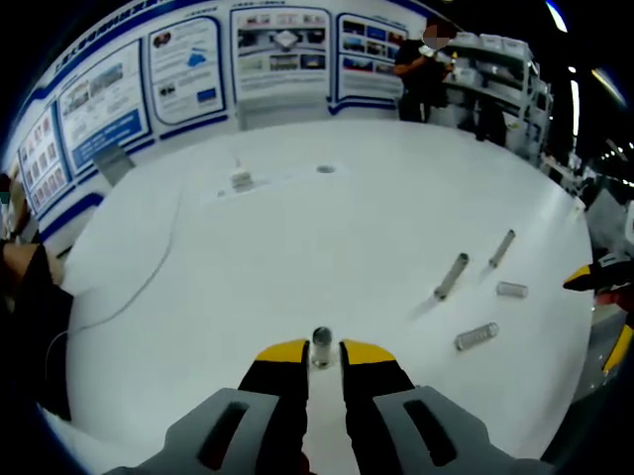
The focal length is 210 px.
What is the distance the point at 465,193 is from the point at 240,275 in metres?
0.45

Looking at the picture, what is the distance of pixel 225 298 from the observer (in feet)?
0.64

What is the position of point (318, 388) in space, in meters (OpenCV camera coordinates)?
(-0.002, 0.113, 0.134)

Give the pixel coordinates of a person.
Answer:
(427, 60)

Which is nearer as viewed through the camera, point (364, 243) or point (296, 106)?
point (364, 243)

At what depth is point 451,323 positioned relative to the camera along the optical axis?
16.7 centimetres

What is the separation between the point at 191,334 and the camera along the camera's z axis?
160 mm

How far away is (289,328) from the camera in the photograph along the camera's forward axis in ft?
0.57

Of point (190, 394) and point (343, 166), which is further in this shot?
point (343, 166)

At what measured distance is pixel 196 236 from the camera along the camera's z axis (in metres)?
0.27

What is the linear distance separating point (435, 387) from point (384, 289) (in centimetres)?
11.1

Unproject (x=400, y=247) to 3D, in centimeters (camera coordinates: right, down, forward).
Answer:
(9.9, 0.7, 24.7)

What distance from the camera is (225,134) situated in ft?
5.41

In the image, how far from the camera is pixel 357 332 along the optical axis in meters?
0.17

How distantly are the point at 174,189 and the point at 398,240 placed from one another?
0.47 m

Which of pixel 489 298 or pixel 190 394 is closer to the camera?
pixel 190 394

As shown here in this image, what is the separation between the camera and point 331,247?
0.812 feet

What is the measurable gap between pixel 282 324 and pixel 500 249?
0.28 meters
